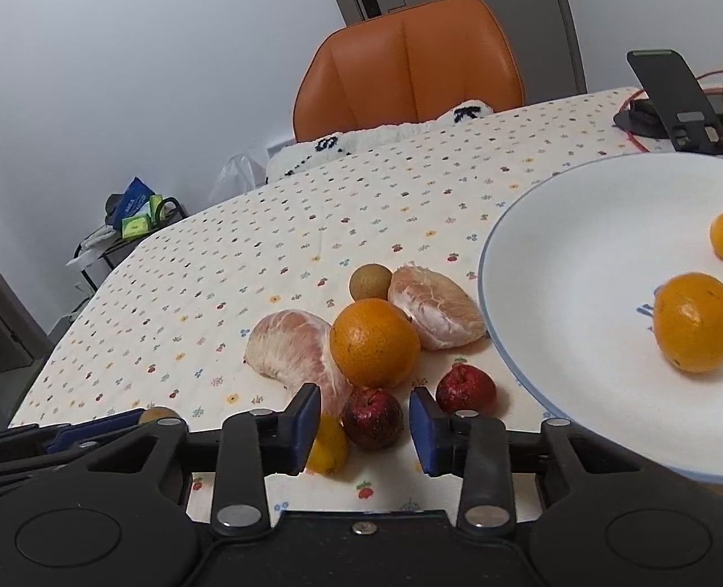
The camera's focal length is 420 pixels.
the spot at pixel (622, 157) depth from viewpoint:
20.8 centimeters.
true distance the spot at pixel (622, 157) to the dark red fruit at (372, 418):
20.5 centimeters.
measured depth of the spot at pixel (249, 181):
156.3 centimeters.
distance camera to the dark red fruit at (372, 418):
16.4 centimeters.
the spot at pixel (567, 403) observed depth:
11.9 centimeters.
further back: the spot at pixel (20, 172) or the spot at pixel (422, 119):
The spot at pixel (20, 172).
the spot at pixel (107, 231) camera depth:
176.7 centimeters.
